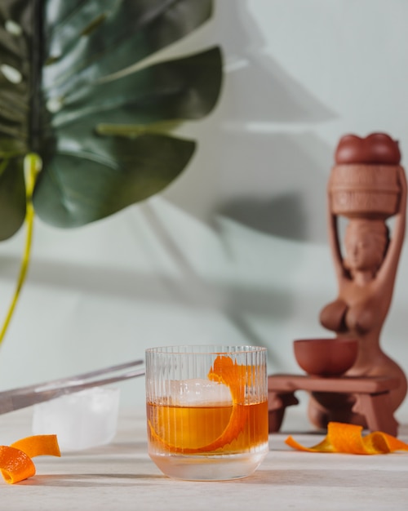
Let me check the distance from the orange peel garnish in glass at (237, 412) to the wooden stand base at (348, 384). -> 7.2 in.
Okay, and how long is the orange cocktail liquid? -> 2.9 in.
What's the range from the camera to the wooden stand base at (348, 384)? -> 34.3 in.
